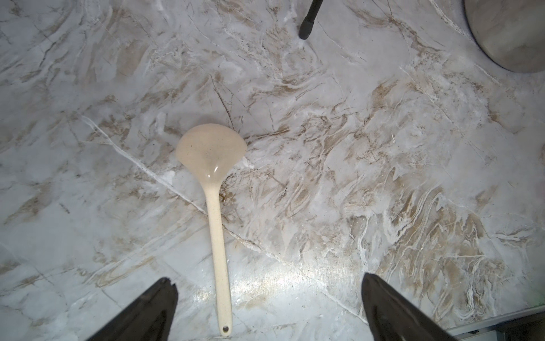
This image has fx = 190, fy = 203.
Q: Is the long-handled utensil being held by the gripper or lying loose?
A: lying loose
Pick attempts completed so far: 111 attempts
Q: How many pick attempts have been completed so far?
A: 111 attempts
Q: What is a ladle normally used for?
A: It is used for scooping and serving soup or other liquids.
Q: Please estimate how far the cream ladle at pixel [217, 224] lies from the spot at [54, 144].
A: 0.234 meters
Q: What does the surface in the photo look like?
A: white marble with brown and grey veins
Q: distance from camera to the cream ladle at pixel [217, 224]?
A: 0.238 meters
